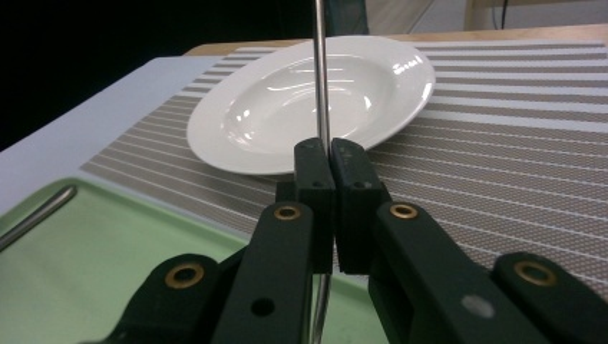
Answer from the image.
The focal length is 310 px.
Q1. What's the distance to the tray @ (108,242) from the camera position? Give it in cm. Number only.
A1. 23.7

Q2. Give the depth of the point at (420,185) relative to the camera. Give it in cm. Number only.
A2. 20.9

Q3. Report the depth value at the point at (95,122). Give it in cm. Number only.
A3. 42.6

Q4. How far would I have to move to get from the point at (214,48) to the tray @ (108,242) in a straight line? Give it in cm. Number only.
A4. 47.5

